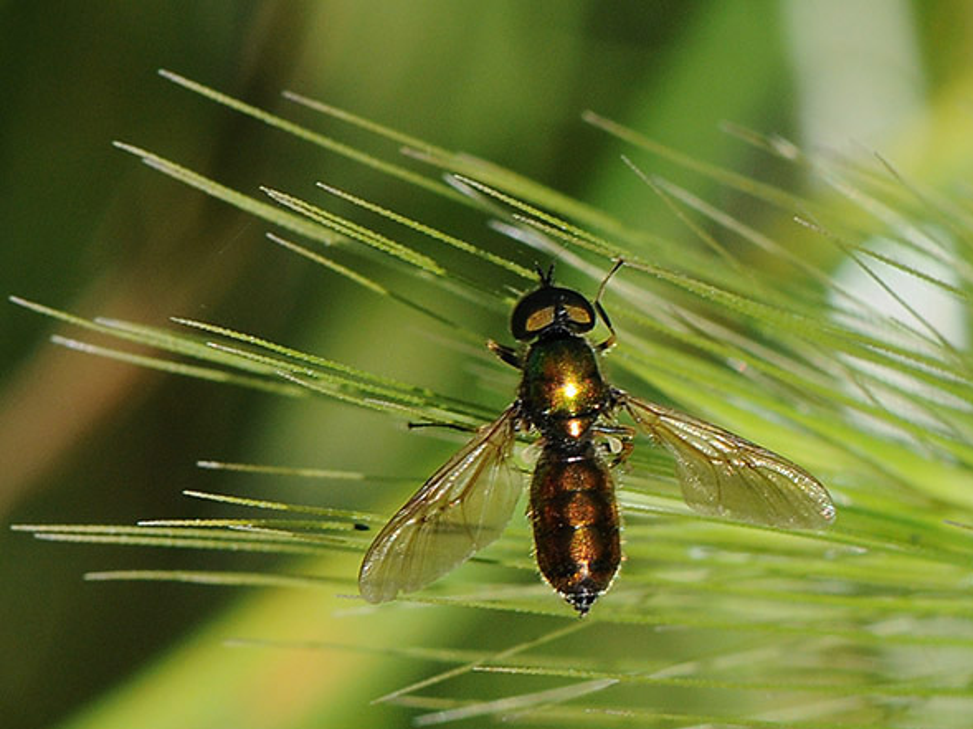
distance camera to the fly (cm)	5.2
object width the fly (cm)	1.1
